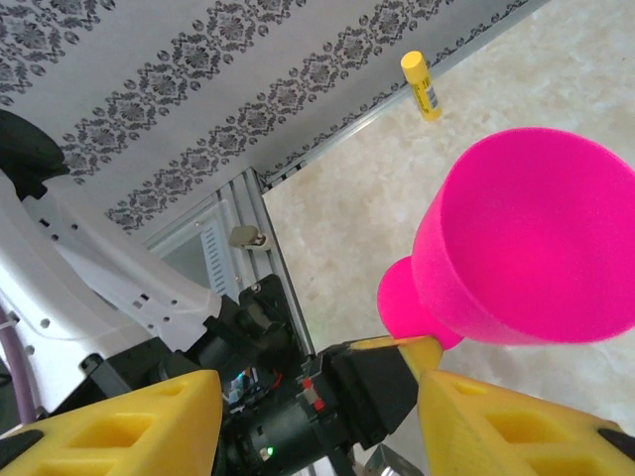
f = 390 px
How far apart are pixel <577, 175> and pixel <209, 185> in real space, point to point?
61.8 cm

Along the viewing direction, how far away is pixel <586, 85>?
45.4 cm

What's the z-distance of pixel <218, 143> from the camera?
62.4 cm

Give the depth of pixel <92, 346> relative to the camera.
23.4 cm

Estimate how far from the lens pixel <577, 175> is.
14.7 cm

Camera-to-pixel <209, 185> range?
68.8 cm

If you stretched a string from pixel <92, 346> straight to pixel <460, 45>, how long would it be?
65.2 cm

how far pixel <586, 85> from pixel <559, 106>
3.7 cm

